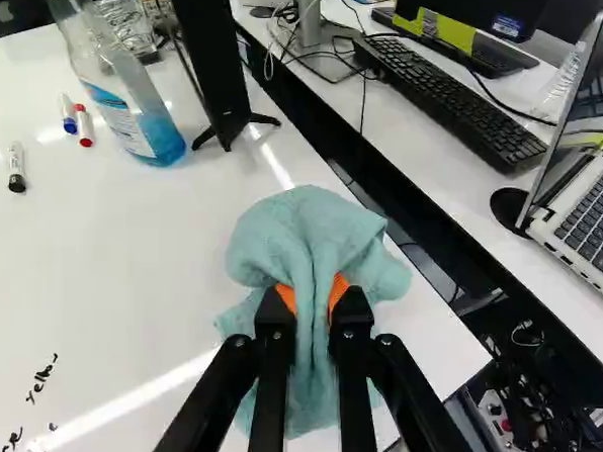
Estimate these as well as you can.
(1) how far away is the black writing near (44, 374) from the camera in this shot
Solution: It's 22.7 centimeters away.
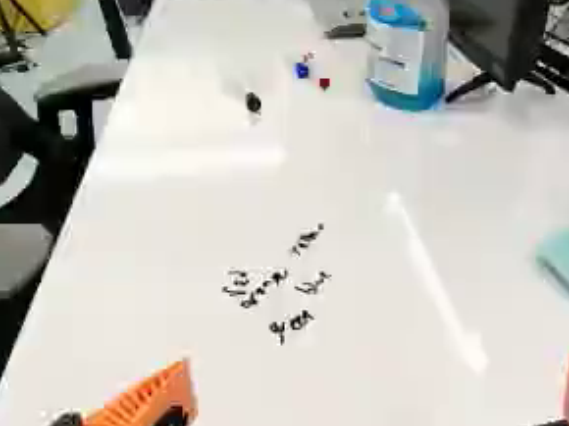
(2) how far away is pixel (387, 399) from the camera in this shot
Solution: It's 25.3 centimeters away.
